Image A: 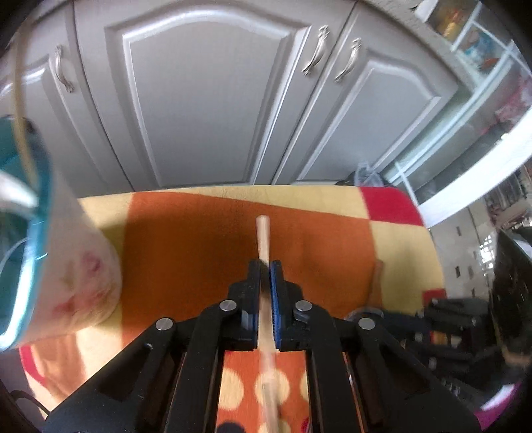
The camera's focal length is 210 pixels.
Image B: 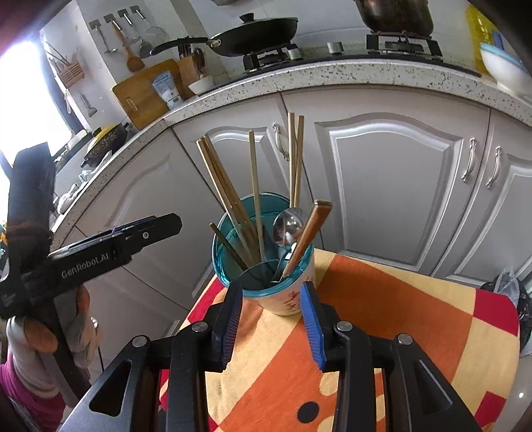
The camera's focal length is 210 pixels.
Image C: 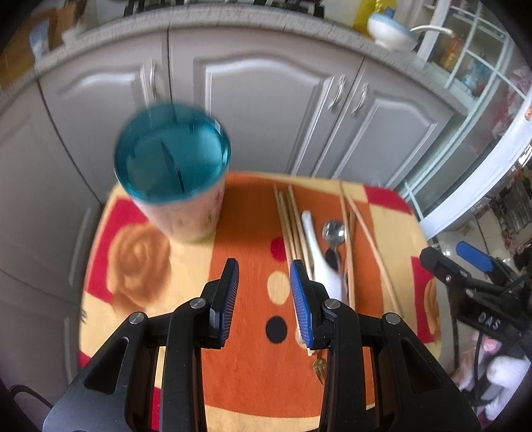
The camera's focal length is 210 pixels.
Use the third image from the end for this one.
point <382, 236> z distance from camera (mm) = 219
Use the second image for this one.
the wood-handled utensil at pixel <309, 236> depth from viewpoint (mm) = 137
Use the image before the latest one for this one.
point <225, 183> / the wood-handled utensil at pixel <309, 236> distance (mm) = 145
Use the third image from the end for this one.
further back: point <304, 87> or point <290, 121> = point <290, 121>
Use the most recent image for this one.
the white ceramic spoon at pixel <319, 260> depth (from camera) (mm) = 270
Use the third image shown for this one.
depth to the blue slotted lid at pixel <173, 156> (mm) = 224
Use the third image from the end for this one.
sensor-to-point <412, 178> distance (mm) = 668
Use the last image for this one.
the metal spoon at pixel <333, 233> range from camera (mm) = 289
